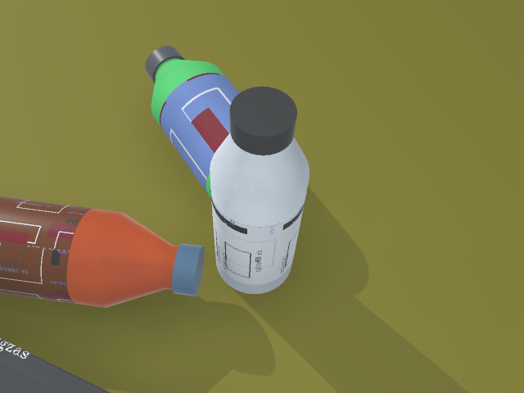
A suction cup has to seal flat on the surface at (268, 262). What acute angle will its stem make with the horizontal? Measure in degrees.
0°
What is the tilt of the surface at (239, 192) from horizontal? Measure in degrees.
66°
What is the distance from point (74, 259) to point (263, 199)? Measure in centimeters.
11 cm
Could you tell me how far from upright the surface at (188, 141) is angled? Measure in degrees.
30°
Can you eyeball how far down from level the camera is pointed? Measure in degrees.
56°
